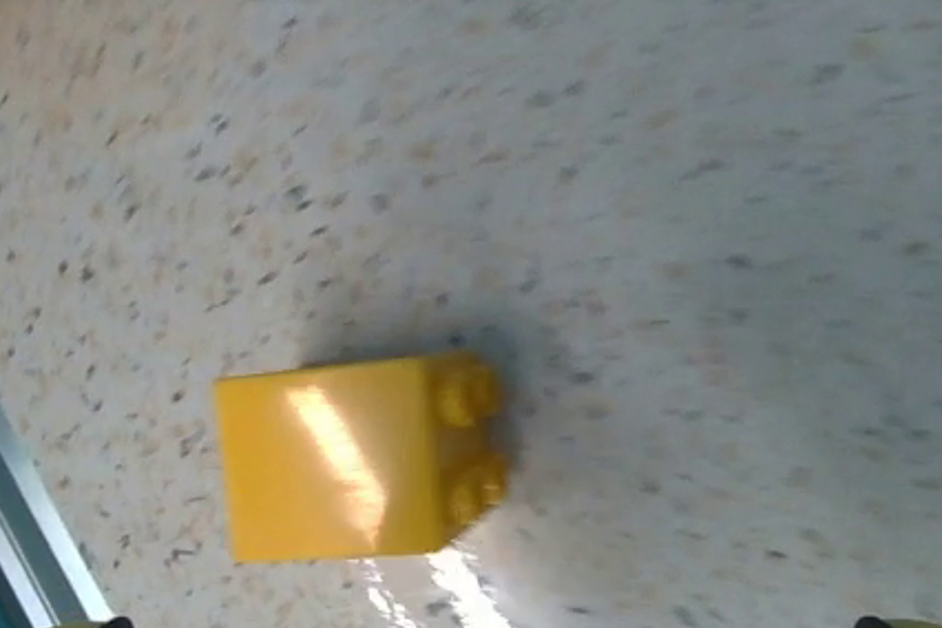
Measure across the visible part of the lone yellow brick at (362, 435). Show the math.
Physical size ≈ 3.1 cm
Edges: (355, 363), (376, 557)
Apparent size = √((376 - 355)² + (557 - 363)²) = 195 px
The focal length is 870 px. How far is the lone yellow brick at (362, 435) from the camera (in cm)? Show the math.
Depth = focal length × physical size / apparent size = 870 × 3.1 / 195 = 13.8 cm
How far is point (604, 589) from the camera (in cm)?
16.2
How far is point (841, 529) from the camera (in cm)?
15.1
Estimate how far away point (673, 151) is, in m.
0.157
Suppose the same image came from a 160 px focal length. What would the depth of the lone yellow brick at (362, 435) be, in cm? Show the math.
Depth = focal length × physical size / apparent size = 160 × 3.1 / 195 = 2.5 cm
